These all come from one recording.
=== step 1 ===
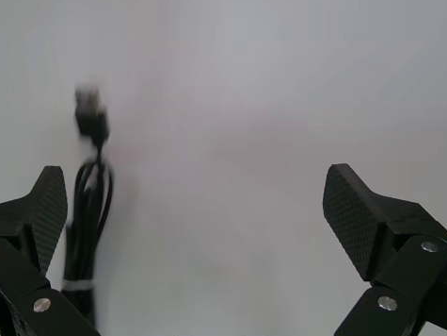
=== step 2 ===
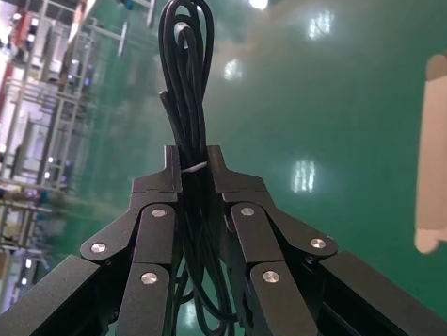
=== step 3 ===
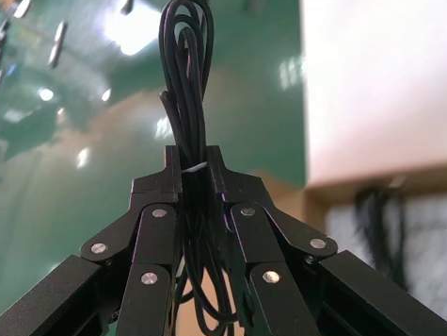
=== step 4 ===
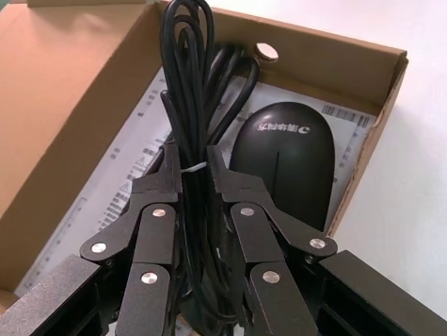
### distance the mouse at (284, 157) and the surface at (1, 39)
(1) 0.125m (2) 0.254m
2

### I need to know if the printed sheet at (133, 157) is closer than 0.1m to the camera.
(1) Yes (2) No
2

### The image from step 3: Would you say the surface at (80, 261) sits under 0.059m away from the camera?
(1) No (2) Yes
1

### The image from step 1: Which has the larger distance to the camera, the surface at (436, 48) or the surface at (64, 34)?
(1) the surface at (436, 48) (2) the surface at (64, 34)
1

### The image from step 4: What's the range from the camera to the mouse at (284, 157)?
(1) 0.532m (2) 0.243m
2

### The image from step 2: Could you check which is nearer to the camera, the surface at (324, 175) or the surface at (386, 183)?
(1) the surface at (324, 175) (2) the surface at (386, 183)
2

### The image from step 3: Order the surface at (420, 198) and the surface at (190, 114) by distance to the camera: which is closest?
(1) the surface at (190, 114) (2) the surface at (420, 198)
1

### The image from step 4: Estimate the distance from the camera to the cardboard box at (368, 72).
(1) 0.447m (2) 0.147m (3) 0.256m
3

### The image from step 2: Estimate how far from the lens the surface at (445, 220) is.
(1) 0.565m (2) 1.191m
1

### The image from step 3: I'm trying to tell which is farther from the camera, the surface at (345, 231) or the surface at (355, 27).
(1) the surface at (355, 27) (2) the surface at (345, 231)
1

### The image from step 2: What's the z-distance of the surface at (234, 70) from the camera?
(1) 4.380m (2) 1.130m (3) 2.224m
2

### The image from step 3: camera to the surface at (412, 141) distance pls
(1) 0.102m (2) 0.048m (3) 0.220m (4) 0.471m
4

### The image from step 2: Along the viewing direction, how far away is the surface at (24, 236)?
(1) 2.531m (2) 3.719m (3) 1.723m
1

